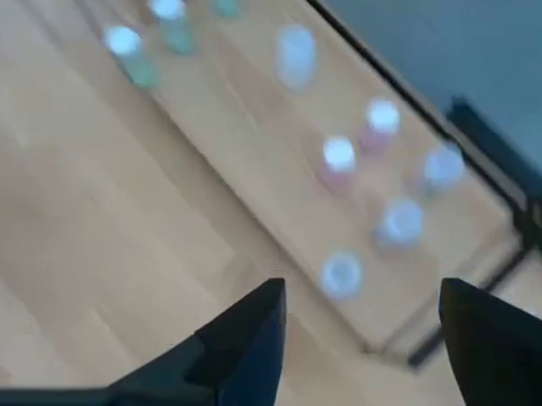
The horizontal direction the small pink bottle located at (381, 112) must move in the image to reach the white bottle located at (296, 43) is left.
In image terms, the vertical direction the small pink bottle located at (381, 112) must move to reach the white bottle located at (296, 43) is up.
Along the image's vertical axis, the white bottle located at (296, 43) is displaced from the white cap located at (340, 155) in this direction: up.
